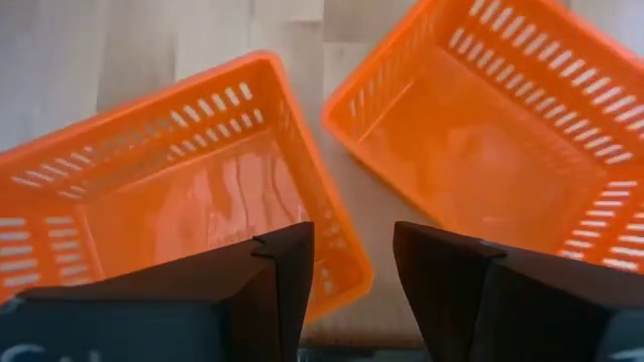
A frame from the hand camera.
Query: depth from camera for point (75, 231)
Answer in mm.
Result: 184 mm
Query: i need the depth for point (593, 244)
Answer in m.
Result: 0.174 m
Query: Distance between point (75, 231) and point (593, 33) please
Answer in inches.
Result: 11.3 in
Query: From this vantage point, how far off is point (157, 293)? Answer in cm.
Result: 3.9 cm
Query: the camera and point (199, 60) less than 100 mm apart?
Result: nope
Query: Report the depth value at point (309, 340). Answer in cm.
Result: 17.9 cm
